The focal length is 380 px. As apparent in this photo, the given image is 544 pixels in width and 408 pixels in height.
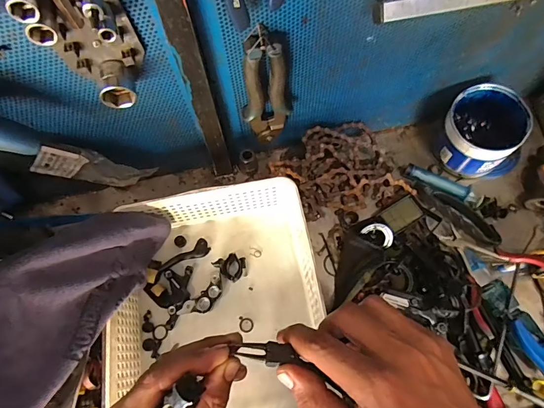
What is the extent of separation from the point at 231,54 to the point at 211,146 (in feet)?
0.458

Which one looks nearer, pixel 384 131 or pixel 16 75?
pixel 16 75

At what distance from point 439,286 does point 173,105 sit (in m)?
0.424

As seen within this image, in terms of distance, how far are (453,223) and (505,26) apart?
0.838ft

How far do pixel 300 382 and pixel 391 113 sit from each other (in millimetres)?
442

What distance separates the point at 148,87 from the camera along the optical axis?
41.2 centimetres

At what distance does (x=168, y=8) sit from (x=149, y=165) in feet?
0.938

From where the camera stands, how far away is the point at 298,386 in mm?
250

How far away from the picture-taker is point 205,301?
1.637 ft

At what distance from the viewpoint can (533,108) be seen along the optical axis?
23.69 inches

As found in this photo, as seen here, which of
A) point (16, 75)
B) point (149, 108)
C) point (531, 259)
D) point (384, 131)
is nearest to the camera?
point (16, 75)

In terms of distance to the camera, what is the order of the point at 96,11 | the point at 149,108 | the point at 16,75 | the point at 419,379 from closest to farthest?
the point at 419,379 → the point at 96,11 → the point at 16,75 → the point at 149,108

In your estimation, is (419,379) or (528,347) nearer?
(419,379)

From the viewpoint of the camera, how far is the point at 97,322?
0.400 meters

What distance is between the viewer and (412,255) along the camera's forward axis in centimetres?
52.8

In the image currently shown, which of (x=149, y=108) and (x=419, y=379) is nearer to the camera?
(x=419, y=379)

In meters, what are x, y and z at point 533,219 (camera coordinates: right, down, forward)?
(0.384, 0.023, 0.553)

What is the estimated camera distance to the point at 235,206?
531mm

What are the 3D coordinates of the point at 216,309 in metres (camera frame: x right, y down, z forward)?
(-0.073, 0.141, 0.501)

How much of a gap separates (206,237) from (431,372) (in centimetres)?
36.9

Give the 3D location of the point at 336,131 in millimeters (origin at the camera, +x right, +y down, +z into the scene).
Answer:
(96, -109, 561)

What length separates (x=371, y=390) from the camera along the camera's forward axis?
21.9cm

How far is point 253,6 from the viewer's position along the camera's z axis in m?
0.344
